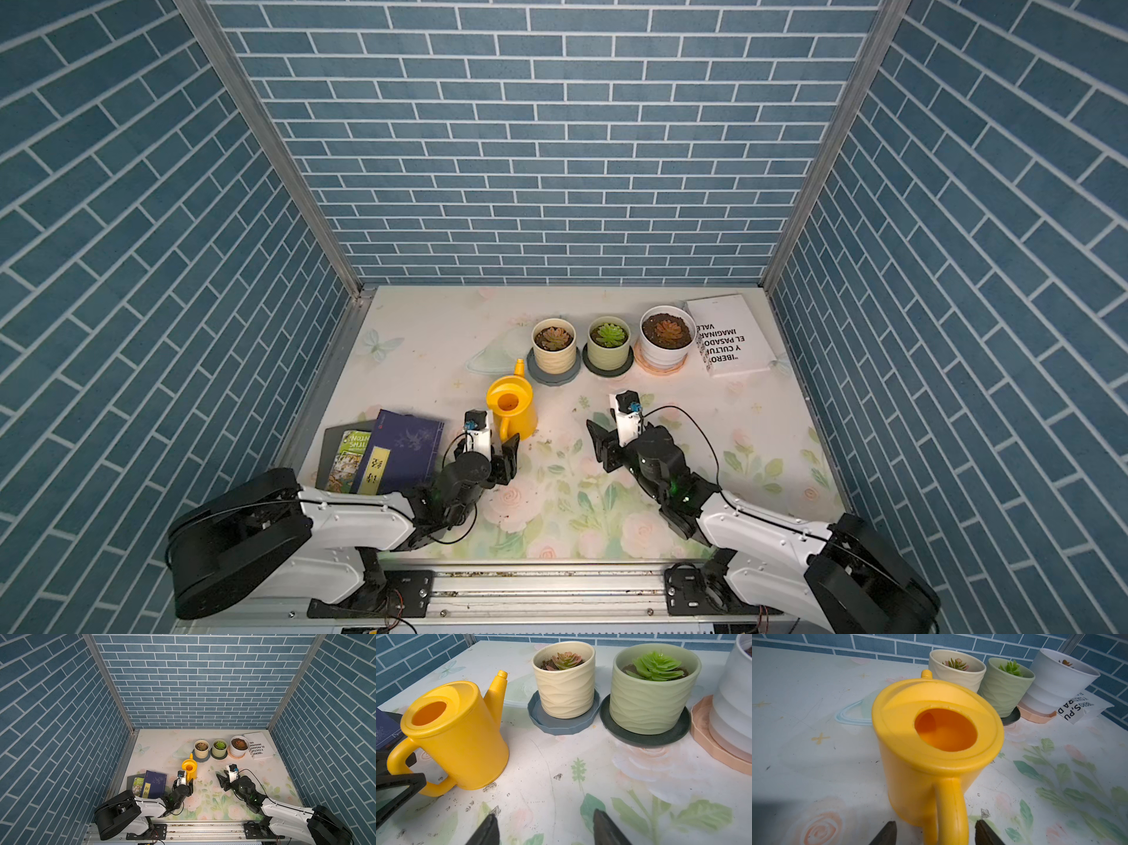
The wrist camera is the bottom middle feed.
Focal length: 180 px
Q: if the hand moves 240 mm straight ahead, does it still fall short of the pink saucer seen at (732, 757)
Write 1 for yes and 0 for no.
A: 0
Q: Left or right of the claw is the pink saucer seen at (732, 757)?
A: The side of the gripper that the pink saucer seen at (732, 757) is on is the right.
